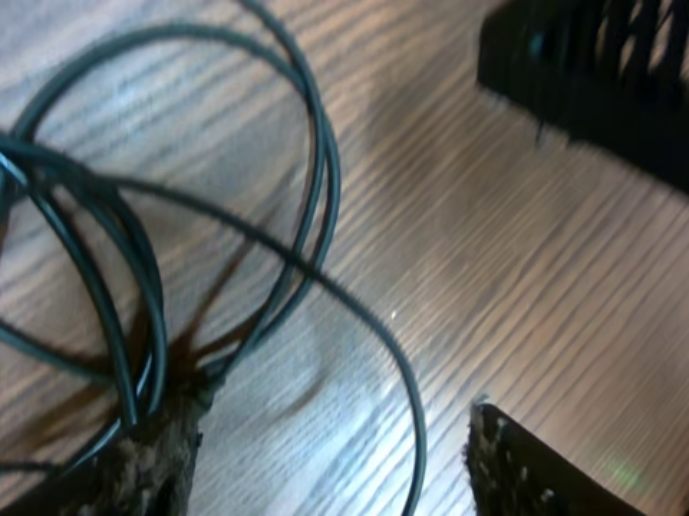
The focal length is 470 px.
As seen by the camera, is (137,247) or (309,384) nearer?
(137,247)

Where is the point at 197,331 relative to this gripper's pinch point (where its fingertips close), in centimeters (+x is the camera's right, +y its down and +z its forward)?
(-4.8, -0.9, 6.3)

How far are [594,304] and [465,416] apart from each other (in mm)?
83

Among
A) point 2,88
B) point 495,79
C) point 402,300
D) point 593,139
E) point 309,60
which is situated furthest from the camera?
point 402,300

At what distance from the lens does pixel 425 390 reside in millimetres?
194

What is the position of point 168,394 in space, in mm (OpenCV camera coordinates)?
(-60, 47, 158)

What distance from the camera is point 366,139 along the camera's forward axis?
0.555 feet

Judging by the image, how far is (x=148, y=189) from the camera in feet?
0.48

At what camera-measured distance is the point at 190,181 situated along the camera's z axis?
0.15 m

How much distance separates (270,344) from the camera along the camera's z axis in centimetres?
16.8

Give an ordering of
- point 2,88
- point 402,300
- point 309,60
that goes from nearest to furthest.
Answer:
point 2,88, point 309,60, point 402,300

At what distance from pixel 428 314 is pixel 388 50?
101 millimetres

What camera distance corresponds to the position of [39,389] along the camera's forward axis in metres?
0.14

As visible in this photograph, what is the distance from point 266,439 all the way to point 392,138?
0.12 meters

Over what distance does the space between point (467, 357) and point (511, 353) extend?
0.93 inches

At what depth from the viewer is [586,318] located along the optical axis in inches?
8.67

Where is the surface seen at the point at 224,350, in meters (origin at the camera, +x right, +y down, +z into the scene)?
(-0.042, 0.032, 0.162)

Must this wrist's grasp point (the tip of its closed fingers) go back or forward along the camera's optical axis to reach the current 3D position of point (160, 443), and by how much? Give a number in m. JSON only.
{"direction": "back", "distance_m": 0.020}

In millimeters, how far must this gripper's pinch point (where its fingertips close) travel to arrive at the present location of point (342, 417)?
91

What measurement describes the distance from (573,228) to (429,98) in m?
0.09

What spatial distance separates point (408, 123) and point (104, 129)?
0.338 ft

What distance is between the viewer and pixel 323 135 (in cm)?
16.2

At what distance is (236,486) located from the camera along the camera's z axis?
17.0 cm

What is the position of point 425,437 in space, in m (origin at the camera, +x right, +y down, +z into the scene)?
(0.034, 0.076, 0.197)

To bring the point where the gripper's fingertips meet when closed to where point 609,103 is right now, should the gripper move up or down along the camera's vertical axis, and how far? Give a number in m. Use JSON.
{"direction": "up", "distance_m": 0.059}

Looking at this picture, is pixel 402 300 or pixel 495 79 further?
pixel 402 300

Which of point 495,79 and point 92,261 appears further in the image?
point 92,261
